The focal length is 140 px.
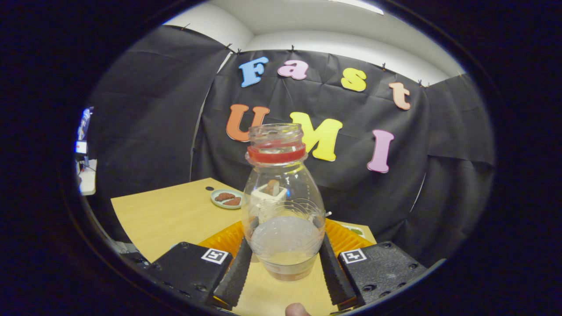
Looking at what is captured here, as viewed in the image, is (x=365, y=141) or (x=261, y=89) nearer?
(x=365, y=141)

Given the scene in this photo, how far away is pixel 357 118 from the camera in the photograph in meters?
0.781

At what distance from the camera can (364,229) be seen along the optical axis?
22.58 inches

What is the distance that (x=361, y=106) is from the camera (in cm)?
77.2

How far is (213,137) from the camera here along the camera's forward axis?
103.7cm

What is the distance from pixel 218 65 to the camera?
1.003m

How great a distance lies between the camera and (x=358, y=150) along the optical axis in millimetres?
763

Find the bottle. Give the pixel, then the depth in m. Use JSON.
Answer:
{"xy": [283, 210], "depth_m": 0.082}

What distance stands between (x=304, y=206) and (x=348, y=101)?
95.0 centimetres

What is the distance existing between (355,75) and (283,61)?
0.600 metres

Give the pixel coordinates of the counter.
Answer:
[167,215]

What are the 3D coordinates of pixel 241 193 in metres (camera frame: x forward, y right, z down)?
(0.804, -0.260, 0.202)

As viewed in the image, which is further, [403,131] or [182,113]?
[182,113]

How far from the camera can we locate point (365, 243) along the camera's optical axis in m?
0.078

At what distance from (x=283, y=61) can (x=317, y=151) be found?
3.060 feet

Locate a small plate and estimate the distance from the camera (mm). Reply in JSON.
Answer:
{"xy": [227, 198], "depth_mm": 705}

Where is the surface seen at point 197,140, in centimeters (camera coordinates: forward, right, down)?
(107.3, -76.1, -22.7)

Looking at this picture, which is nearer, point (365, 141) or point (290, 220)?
point (290, 220)

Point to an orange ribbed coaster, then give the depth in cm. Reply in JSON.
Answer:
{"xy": [347, 237], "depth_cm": 9.3}

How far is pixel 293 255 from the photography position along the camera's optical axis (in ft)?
0.280

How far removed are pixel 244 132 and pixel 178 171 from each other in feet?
2.273

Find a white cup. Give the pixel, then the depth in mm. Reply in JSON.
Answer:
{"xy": [267, 196], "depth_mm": 84}
